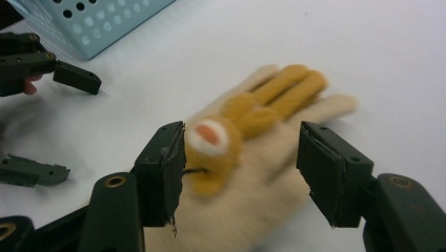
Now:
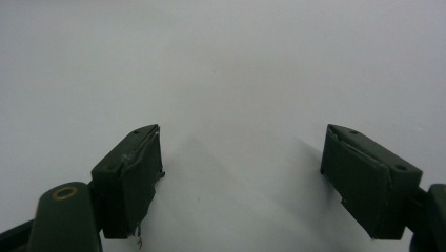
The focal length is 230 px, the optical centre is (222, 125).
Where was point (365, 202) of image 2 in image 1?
on the gripper
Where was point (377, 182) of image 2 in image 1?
on the gripper
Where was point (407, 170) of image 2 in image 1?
on the gripper
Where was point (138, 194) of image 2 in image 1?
on the gripper
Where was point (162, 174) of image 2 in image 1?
on the gripper
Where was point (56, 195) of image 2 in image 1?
on the gripper
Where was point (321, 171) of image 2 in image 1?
on the gripper
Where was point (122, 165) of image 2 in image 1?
on the gripper
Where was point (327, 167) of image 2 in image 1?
on the gripper
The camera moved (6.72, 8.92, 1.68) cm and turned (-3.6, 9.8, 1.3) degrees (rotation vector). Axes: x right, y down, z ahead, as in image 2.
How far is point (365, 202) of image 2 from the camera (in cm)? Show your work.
In image 1: it moves with the camera, so can't triangulate
Depth ≈ 6.9 cm
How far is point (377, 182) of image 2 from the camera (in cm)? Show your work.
In image 1: it moves with the camera, so can't triangulate
Depth ≈ 6.4 cm
